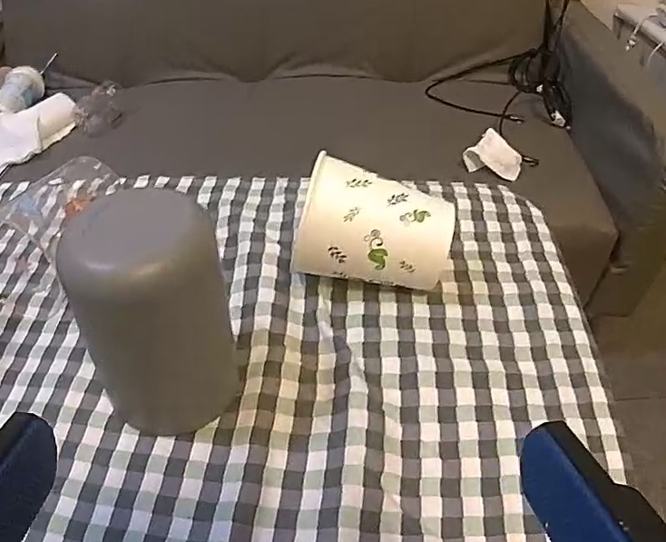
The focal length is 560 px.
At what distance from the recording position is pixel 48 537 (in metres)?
0.210

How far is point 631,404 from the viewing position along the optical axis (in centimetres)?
85.1

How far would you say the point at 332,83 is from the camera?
103.5 cm

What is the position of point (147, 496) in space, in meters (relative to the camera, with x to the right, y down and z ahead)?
(-0.084, 0.104, 0.232)

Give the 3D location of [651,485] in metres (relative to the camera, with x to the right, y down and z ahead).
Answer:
(0.511, 0.339, 0.739)

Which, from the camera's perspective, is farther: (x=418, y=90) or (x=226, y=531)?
(x=418, y=90)

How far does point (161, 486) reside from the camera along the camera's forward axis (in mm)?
237

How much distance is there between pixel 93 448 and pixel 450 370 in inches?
7.36

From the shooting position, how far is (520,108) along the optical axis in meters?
0.959

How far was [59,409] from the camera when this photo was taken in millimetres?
263

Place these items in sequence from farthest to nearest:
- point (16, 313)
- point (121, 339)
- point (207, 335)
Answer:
point (16, 313) → point (207, 335) → point (121, 339)

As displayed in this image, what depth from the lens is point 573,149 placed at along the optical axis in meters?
0.866

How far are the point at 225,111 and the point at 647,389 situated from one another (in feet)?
2.970

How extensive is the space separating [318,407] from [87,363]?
13.1 centimetres

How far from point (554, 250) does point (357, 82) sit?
766 mm

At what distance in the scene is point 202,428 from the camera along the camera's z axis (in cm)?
26.3

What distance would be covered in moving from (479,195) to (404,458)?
22.3 cm

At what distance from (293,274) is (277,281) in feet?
0.046

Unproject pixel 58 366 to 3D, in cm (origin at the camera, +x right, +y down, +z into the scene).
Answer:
(-15.4, 5.5, 28.6)

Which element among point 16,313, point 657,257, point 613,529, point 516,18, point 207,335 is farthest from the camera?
point 516,18

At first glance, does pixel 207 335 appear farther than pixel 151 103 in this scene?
No

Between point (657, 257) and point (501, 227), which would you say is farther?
point (657, 257)

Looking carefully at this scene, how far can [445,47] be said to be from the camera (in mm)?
1021
